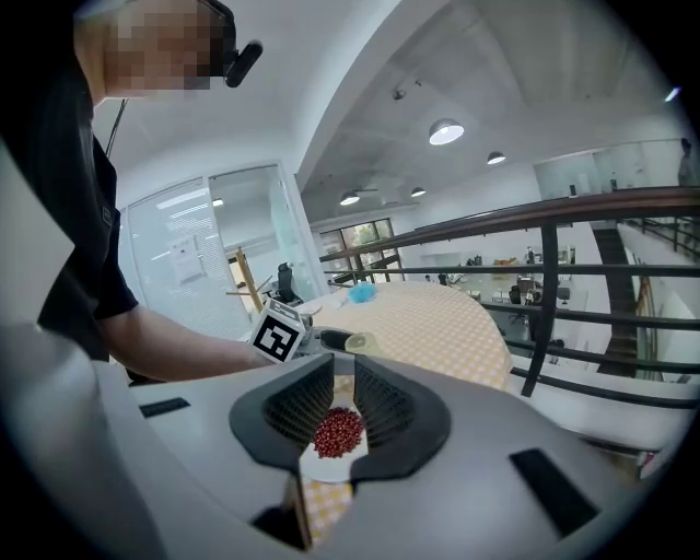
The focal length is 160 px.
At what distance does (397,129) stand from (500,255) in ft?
17.194

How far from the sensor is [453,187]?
5008mm

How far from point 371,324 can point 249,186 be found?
8.087 feet

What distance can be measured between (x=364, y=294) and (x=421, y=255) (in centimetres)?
766.7

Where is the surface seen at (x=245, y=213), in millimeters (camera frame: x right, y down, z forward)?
(-2839, -1714, 4078)

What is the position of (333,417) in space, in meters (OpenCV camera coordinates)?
(-0.022, 0.235, 0.222)

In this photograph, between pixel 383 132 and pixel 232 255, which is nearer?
pixel 383 132

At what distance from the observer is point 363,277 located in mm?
1562

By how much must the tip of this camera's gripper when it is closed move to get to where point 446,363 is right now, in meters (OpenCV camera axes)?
(0.197, 0.116, 0.157)

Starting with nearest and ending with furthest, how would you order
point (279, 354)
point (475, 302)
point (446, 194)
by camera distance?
point (279, 354)
point (475, 302)
point (446, 194)

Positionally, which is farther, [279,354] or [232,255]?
[232,255]

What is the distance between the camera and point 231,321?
163.1 cm

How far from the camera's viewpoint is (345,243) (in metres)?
6.094

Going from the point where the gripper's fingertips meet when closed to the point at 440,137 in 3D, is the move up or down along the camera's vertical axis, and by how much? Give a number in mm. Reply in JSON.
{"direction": "up", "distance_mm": 1942}

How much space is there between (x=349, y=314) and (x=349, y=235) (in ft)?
18.908

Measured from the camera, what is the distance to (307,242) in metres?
2.018

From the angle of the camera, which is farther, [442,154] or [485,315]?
[442,154]

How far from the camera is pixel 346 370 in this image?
22.9cm

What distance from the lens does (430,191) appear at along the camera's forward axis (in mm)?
5824

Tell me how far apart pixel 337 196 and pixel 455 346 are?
5.454m

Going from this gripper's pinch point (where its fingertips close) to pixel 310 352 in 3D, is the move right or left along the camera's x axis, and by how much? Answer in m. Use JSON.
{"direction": "left", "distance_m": 0.046}

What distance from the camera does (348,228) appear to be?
6.118 metres

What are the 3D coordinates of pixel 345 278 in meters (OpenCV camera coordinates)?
(-0.056, 0.129, 5.898)

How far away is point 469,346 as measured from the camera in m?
0.277

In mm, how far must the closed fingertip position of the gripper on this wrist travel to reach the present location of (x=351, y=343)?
202

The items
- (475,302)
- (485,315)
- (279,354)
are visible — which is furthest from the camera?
(475,302)

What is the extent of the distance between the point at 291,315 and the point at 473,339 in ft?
1.201
